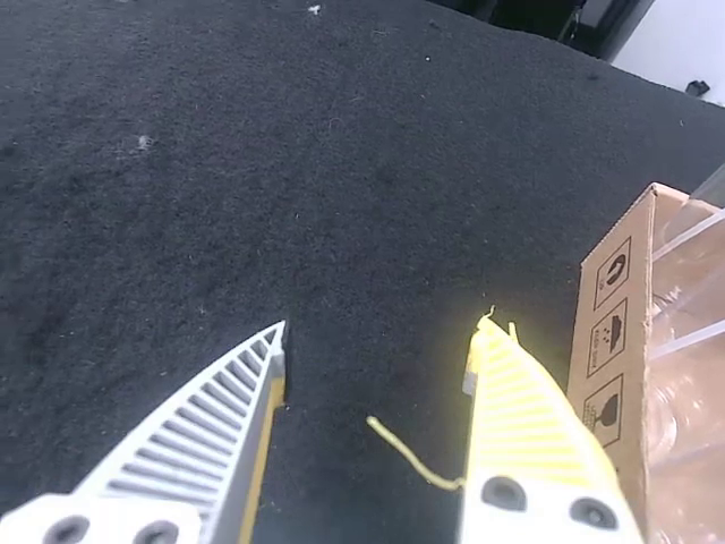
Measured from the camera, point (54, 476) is 15 cm away.
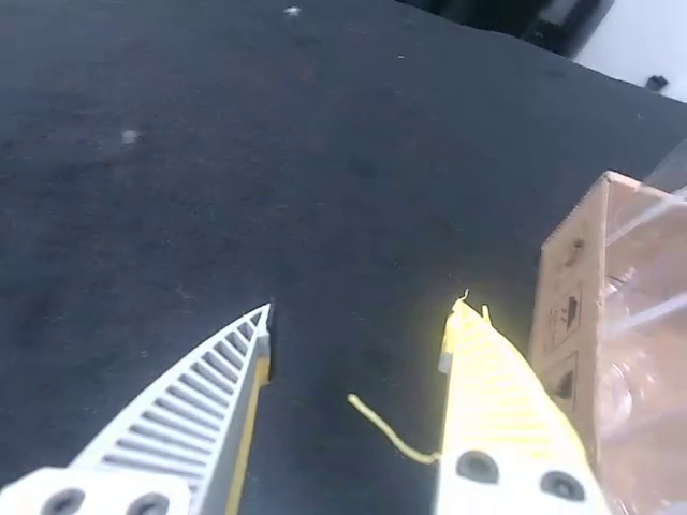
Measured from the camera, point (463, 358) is 11 cm away.
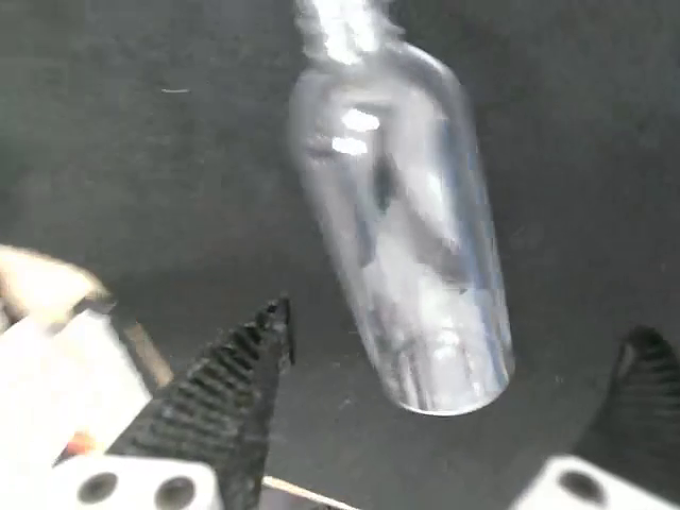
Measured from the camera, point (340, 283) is 17 cm away.
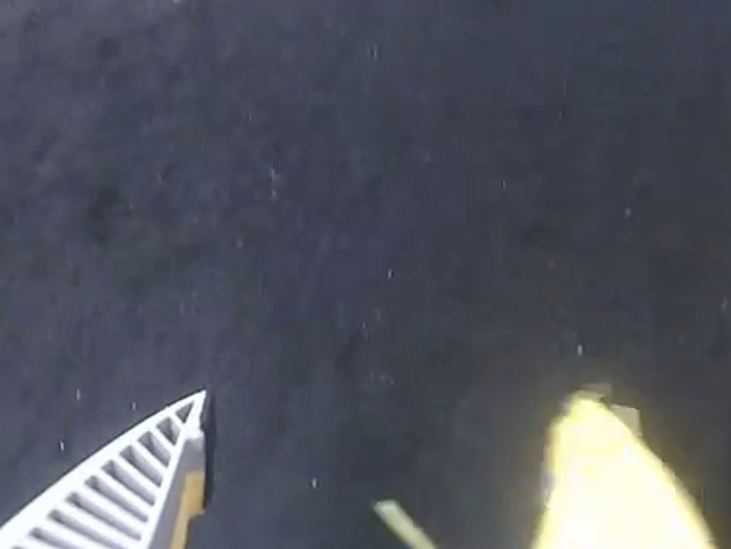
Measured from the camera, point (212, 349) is 20 cm away.
